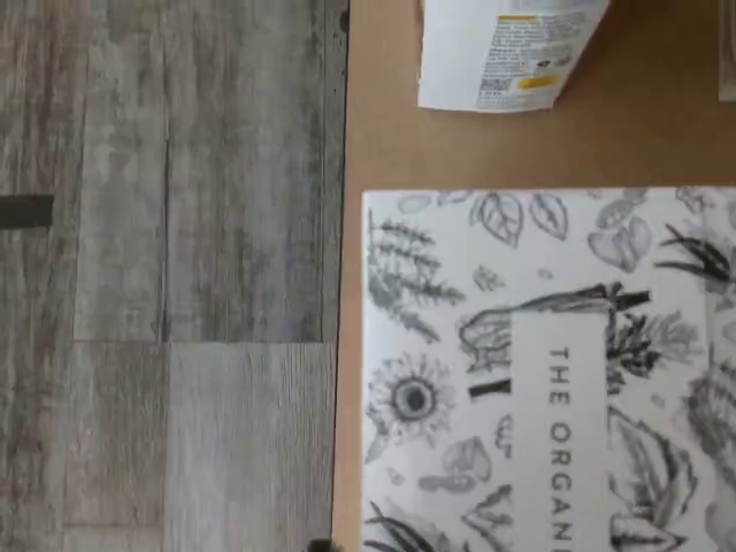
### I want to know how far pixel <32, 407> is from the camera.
0.375 meters.

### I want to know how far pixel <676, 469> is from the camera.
0.105 meters.

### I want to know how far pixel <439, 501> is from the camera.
0.109 meters.

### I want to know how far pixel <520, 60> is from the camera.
0.246 meters.

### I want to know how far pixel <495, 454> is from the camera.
0.109 meters.

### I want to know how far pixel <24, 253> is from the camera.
0.384 meters.

